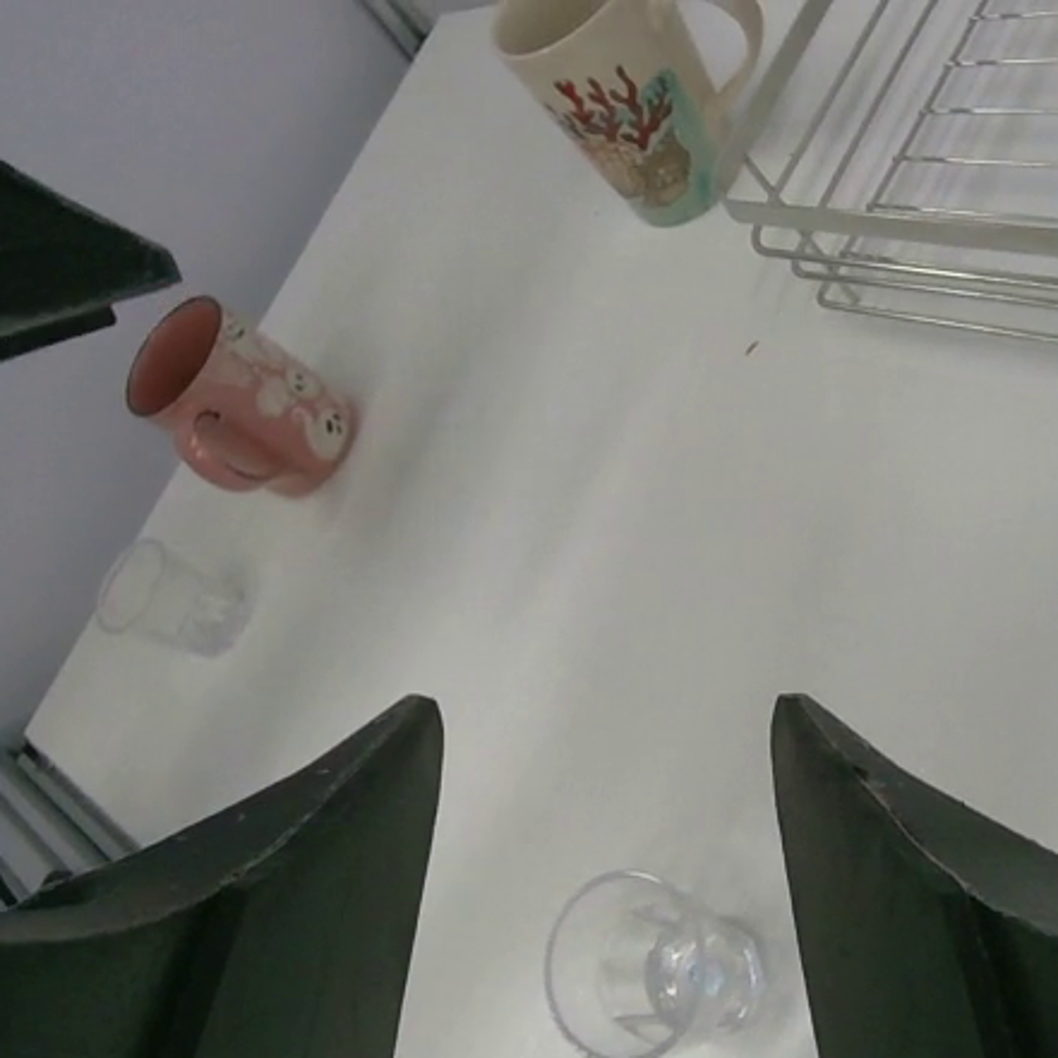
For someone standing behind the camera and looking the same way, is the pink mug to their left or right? left
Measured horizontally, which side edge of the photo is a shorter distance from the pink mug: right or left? left
